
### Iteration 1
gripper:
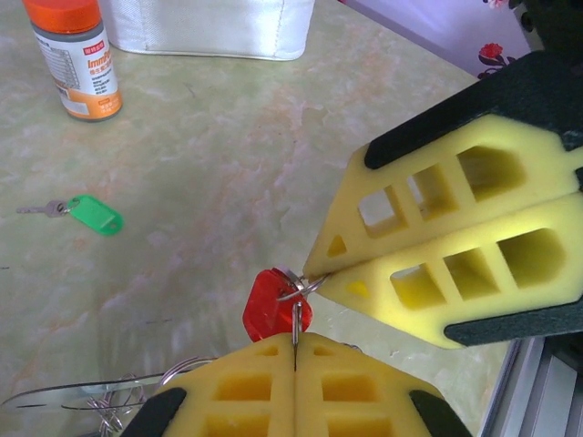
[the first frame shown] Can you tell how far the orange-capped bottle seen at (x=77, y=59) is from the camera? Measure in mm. approx. 293 mm
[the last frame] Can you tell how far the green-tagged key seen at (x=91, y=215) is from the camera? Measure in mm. approx. 286 mm

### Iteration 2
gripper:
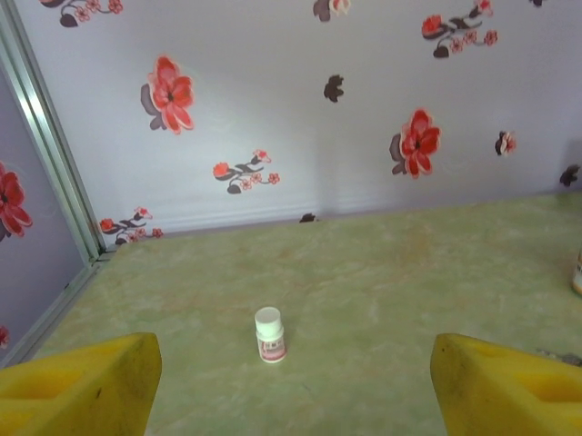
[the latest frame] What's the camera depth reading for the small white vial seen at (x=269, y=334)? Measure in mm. approx. 346 mm
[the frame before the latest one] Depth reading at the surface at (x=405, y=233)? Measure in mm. approx. 78 mm
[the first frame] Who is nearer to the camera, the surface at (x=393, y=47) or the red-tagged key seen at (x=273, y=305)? the red-tagged key seen at (x=273, y=305)
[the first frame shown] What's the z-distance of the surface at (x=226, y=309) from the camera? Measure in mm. approx. 268 mm
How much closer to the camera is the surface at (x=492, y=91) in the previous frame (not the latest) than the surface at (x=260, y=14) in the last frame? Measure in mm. 464 mm
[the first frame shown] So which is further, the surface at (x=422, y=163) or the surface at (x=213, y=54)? the surface at (x=213, y=54)
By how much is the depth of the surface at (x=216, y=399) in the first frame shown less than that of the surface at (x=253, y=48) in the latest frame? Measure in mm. 483 mm
